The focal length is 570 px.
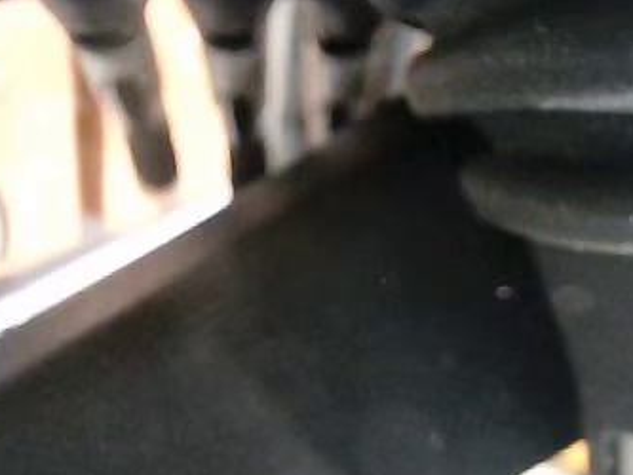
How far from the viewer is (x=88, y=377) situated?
0.09 meters

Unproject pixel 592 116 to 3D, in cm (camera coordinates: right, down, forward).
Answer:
(2.8, -1.2, 6.4)

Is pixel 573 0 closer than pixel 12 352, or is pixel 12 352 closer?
pixel 573 0

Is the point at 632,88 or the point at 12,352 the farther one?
the point at 12,352

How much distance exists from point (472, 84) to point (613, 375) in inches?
1.55

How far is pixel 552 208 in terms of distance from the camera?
0.07 m

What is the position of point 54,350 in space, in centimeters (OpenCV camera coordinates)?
(-4.2, 1.8, 8.8)

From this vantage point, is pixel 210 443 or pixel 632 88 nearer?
pixel 632 88

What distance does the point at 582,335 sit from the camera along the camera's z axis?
76mm

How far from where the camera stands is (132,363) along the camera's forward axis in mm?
92

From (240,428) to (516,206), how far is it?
0.162 feet

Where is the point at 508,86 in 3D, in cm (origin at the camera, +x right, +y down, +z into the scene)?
(2.0, -1.6, 6.5)

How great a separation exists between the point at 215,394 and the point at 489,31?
6.3cm

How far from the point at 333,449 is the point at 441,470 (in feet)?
0.05

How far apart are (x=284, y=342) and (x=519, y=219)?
4.2 centimetres

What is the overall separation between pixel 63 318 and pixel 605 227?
0.09m

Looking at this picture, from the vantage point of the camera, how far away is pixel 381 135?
109 mm

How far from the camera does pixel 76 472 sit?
83mm

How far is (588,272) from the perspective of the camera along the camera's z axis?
7.2 cm

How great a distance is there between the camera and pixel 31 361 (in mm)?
88

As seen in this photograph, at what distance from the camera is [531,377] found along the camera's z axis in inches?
3.75
